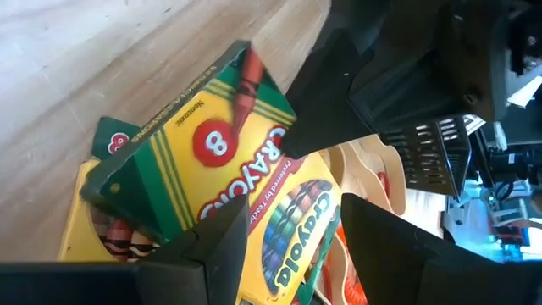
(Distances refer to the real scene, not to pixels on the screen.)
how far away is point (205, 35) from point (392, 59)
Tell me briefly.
The 3D distance between point (392, 59) and point (205, 35) comes to 9.7 cm.
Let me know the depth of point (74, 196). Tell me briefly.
The distance between the lens and point (74, 196) is 9.2 cm.
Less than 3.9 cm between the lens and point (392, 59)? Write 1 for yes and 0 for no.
0
